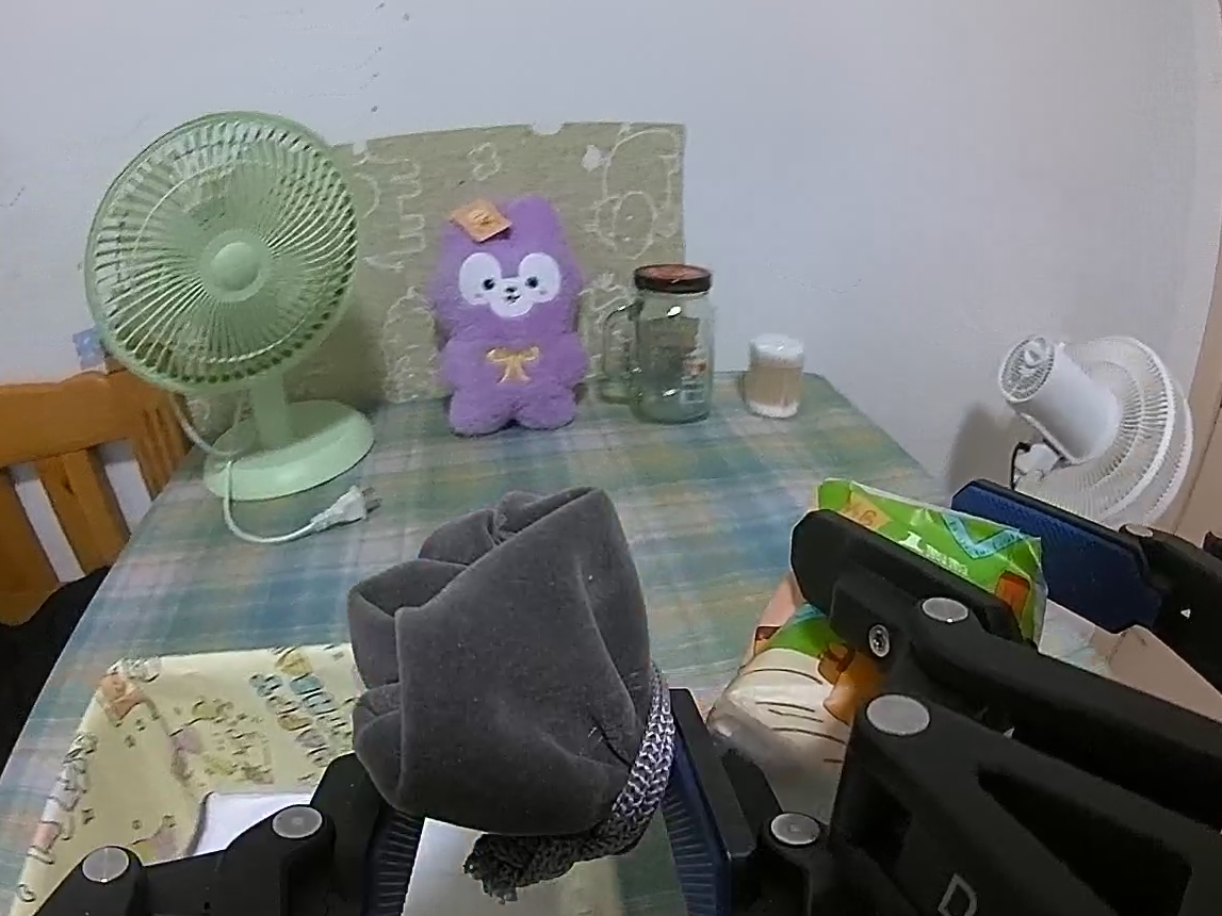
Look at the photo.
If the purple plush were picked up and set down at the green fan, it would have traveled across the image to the left.
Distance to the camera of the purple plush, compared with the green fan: farther.
